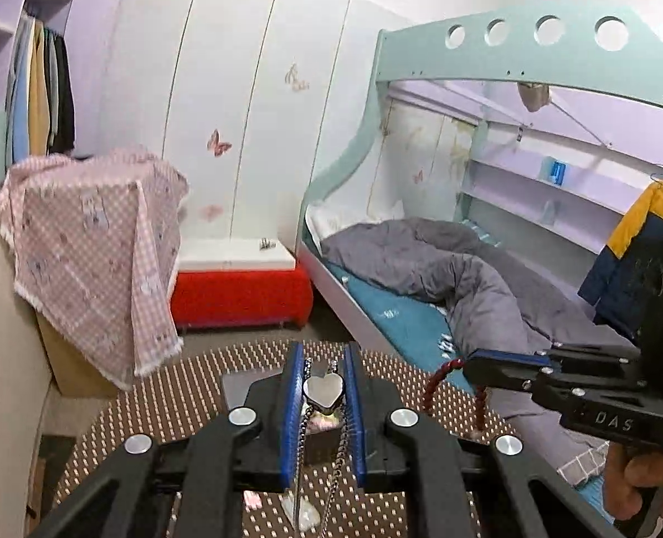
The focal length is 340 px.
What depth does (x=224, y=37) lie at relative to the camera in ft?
4.284

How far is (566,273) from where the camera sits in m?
1.589

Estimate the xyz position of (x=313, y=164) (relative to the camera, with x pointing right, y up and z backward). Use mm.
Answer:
(-94, 566, -1789)

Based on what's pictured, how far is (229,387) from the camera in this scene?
32.6cm

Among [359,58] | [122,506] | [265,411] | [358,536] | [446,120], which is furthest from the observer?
[446,120]

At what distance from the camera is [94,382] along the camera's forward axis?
0.999m

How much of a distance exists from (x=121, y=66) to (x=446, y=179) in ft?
6.737

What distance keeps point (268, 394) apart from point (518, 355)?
156 mm

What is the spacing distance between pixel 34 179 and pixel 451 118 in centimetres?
222.7

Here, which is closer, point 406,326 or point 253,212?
point 406,326

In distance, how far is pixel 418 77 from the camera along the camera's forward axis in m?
1.346

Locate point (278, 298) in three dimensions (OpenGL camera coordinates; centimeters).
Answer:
(-25.3, -14.2, -163.6)

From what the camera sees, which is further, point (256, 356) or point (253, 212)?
point (253, 212)

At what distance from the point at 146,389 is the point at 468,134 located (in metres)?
2.362

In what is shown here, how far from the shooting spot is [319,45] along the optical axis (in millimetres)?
1502

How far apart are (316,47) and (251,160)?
694 mm

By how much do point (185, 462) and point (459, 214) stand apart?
8.235 feet

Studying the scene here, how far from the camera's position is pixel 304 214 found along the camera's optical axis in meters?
1.838

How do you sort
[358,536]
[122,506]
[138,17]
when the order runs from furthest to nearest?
[138,17] > [358,536] > [122,506]

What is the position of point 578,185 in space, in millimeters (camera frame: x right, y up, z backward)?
(1361, 455, -1484)

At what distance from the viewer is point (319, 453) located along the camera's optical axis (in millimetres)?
318

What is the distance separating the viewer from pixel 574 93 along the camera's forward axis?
4.550ft

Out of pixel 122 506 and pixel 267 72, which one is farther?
pixel 267 72
